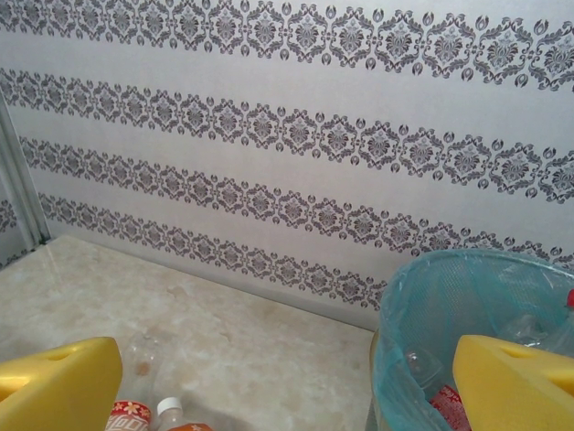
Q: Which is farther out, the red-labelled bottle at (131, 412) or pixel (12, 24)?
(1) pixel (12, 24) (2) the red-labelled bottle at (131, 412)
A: 1
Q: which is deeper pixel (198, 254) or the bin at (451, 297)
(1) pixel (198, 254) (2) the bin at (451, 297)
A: 1
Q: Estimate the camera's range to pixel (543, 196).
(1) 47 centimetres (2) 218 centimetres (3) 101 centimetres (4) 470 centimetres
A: 1
